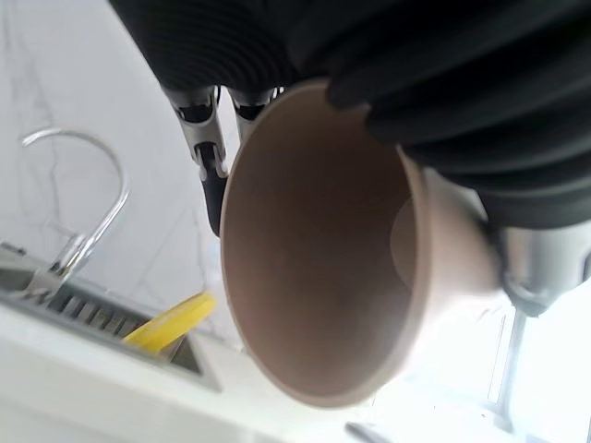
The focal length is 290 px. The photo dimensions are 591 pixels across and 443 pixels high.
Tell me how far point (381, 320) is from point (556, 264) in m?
0.066

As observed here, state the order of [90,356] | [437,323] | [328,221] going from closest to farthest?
1. [437,323]
2. [328,221]
3. [90,356]

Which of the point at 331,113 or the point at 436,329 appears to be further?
the point at 331,113

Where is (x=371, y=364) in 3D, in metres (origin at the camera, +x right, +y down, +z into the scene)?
(0.023, 0.040, 0.090)

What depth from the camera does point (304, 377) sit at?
0.297 ft

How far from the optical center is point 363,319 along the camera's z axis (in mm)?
121

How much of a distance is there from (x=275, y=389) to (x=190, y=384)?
0.250m

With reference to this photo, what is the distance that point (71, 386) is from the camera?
9.64 inches

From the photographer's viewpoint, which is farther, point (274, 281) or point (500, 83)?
point (274, 281)

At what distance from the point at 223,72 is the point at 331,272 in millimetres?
89

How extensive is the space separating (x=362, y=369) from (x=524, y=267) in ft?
0.172

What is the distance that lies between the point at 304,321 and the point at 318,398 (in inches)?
1.44

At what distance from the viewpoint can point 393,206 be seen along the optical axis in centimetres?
13.8

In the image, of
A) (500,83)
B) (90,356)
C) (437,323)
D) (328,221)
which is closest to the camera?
(500,83)

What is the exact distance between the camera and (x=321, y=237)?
13.4 cm

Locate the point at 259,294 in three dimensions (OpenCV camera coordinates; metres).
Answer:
(-0.017, 0.023, 0.115)

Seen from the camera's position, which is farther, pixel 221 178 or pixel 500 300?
pixel 221 178

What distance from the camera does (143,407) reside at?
26.5cm

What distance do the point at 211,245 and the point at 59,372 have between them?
0.634 m

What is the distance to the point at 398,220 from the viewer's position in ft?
0.467

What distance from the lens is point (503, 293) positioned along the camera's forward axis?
0.082 m

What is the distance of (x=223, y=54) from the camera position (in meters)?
0.073

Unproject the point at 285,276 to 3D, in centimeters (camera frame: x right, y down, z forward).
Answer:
(-0.6, 1.7, 12.4)
